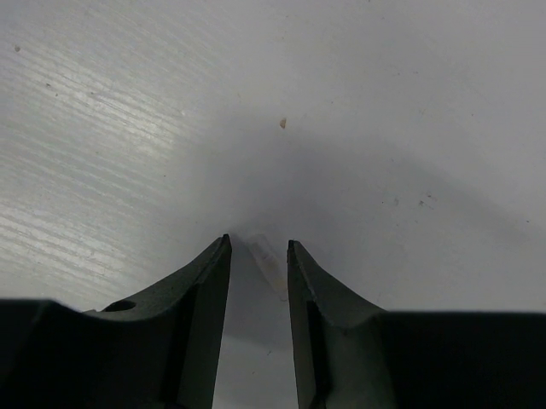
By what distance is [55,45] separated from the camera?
0.422ft

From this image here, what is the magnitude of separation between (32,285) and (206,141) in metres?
0.096

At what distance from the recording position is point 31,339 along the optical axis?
3.3cm

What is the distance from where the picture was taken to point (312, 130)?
0.497 feet

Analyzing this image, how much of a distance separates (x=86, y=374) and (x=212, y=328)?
0.069 m

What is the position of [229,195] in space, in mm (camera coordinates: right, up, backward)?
(-19, 5, -149)

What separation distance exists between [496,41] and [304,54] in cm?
9.7

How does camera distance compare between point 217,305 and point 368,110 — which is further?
point 368,110

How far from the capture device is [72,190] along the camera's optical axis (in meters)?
0.137

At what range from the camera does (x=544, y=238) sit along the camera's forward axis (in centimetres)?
18.4

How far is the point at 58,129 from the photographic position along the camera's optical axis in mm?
133

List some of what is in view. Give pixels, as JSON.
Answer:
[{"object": "small clear cap", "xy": [269, 261]}]

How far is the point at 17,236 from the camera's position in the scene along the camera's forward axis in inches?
5.37

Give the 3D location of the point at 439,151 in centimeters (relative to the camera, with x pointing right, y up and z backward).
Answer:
(8.3, 2.7, -16.4)

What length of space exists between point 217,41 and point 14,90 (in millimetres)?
82

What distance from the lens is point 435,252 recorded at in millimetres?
172

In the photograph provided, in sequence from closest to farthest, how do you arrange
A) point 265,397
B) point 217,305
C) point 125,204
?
point 217,305 < point 125,204 < point 265,397
